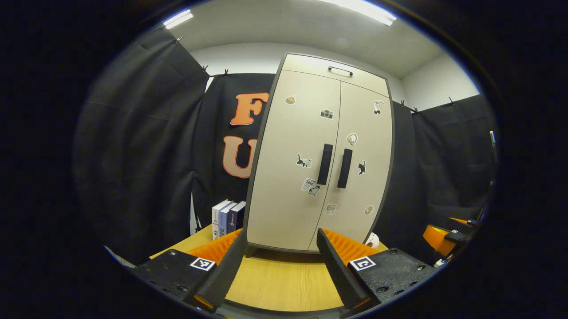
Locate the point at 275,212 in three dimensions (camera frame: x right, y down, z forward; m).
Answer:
(-0.029, 0.206, 0.469)

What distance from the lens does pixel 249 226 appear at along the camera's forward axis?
46.7 cm

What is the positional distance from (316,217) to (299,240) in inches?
5.08

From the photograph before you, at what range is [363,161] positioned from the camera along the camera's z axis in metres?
0.461

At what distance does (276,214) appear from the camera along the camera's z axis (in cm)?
46.9

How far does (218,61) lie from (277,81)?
1159 millimetres

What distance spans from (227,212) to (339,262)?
527 millimetres

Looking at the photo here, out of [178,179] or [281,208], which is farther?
[178,179]

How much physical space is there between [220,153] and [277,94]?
71.4cm

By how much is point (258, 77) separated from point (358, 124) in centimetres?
97.5

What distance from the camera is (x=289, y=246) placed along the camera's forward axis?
1.544 ft

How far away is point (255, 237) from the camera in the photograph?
1.535ft

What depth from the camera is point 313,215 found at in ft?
1.537

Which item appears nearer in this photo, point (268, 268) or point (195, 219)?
point (268, 268)

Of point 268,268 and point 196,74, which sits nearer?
point 268,268

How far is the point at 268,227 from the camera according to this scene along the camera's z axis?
1.540 ft

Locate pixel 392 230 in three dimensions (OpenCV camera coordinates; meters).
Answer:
(0.999, 0.718, 0.850)

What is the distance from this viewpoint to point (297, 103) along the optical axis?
472 millimetres

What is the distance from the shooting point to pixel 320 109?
0.471m

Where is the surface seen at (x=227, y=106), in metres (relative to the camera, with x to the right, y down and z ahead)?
(-0.438, -0.487, 0.981)

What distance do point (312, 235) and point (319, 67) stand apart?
79.4 cm
